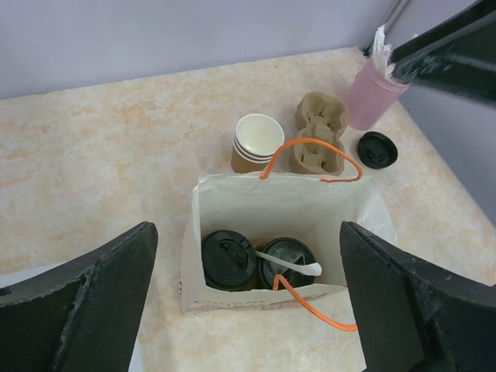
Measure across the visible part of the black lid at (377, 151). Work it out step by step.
Real span ≈ 9.0 cm
Endpoints: (362, 136), (390, 164)
Span in the image = √((390 − 362)² + (164 − 136)²) = 40 px
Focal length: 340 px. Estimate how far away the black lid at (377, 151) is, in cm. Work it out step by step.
Distance from the camera = focal length × real span ÷ span in the image = 340 × 9.0 ÷ 40 = 76.5 cm
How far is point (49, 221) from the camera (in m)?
0.551
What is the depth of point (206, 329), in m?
0.529
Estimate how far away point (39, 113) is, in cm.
63.9
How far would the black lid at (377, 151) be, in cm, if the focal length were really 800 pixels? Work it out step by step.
Distance from the camera = focal length × real span ÷ span in the image = 800 × 9.0 ÷ 40 = 180.0 cm
